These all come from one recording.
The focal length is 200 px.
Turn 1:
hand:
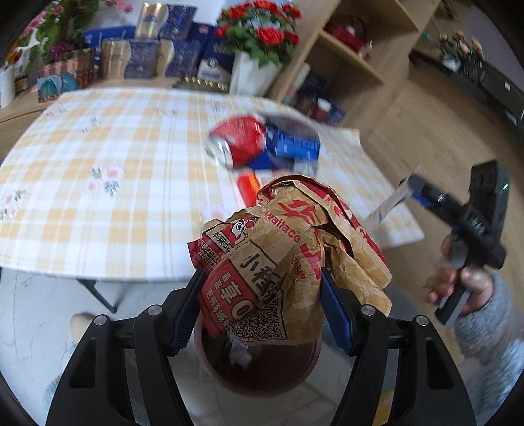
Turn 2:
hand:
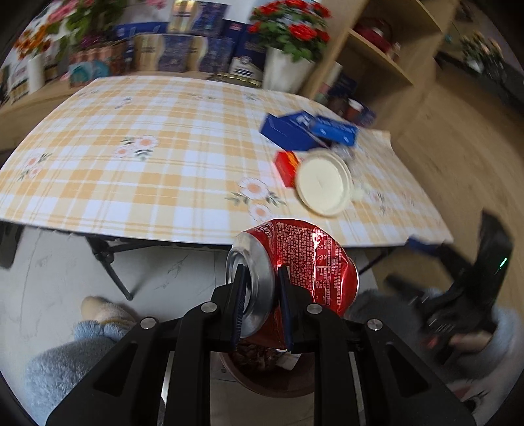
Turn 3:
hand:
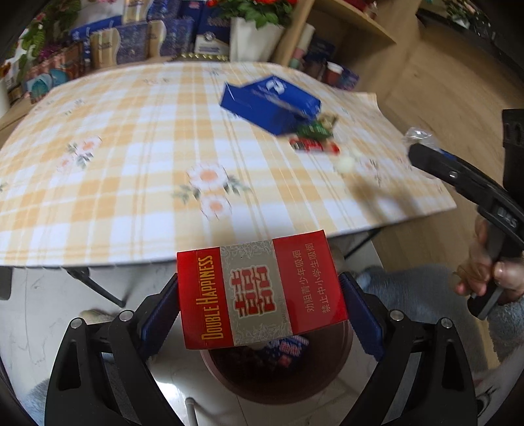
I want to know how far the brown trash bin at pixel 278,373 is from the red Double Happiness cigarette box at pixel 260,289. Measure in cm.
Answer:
Roughly 35.8 cm
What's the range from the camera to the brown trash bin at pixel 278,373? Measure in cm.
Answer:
Roughly 31.7 cm
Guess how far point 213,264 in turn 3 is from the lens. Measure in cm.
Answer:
Roughly 10.2 cm
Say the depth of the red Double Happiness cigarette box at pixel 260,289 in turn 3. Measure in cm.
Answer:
Roughly 9.6 cm
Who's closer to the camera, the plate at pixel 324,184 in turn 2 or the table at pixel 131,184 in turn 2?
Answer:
The table
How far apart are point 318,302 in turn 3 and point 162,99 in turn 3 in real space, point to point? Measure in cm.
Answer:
Roughly 35.0 cm
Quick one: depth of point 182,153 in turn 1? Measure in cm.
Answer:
Roughly 31.5 cm
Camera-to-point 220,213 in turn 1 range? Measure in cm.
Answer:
Roughly 27.1 cm
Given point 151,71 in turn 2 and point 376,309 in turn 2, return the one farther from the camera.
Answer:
Point 151,71 in turn 2
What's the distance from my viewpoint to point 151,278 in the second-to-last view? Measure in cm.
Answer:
Roughly 57.9 cm
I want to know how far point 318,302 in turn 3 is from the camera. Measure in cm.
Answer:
Roughly 9.3 cm
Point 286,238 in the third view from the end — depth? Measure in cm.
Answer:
Roughly 9.8 cm
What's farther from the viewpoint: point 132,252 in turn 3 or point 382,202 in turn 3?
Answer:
Point 382,202 in turn 3
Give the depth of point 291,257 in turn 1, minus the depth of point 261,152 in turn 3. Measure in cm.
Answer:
-14.2 cm
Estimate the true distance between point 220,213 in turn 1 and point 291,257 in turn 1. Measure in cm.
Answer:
Roughly 19.0 cm
